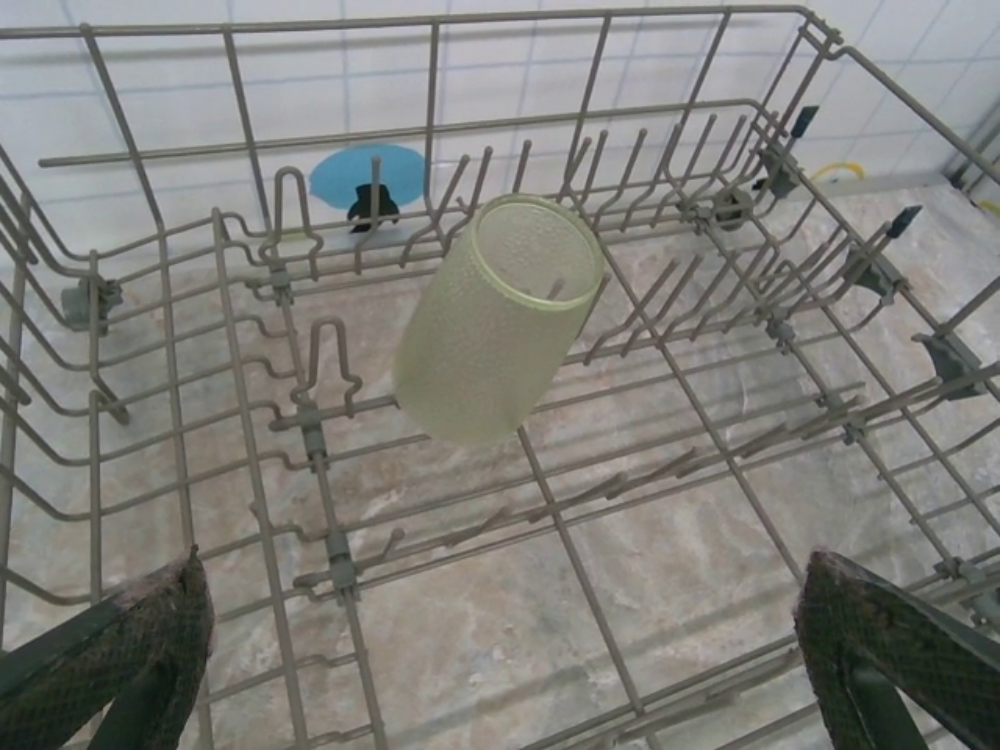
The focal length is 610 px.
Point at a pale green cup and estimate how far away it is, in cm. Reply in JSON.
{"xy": [497, 321], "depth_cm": 24.1}
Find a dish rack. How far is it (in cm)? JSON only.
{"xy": [328, 547], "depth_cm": 28.6}
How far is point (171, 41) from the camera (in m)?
0.346
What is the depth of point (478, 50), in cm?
40.6
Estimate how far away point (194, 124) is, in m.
0.386
